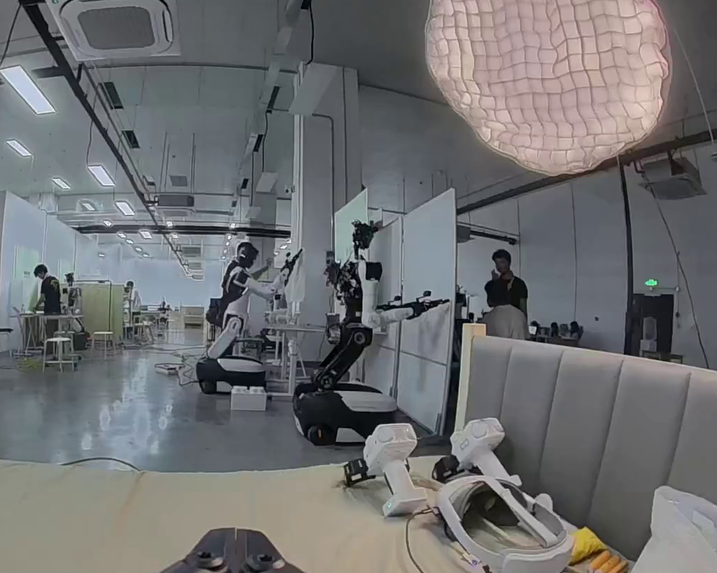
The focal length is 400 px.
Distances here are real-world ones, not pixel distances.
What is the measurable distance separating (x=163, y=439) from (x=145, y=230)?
5116 millimetres

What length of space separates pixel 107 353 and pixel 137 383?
206.4 cm

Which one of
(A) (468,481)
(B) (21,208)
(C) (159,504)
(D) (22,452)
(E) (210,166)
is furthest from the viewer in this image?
(E) (210,166)

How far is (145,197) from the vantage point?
6587 millimetres

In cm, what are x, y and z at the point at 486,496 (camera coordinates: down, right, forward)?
(40.2, 28.4, 72.3)

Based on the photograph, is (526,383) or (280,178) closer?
(526,383)

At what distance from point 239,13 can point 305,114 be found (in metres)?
1.630

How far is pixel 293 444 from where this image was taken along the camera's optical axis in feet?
8.093

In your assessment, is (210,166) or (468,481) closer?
(468,481)

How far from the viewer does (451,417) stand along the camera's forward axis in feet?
8.949

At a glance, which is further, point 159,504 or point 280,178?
point 280,178

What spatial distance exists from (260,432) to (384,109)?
613.0 cm

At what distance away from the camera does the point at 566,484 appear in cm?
72.5

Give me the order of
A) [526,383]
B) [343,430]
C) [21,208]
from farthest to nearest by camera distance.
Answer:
[21,208], [343,430], [526,383]

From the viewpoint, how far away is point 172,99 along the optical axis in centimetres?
601.1

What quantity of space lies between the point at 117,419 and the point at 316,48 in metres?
5.599

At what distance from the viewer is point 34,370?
12.368 ft

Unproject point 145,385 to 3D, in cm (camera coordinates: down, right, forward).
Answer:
(104.9, -229.6, 380.1)

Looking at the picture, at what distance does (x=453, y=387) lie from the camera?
2735mm

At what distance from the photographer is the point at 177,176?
7.013 metres

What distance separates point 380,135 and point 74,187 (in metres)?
5.798

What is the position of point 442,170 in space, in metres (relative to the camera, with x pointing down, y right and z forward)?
(-2.241, 1.683, 7.626)

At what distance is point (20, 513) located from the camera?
44.9cm
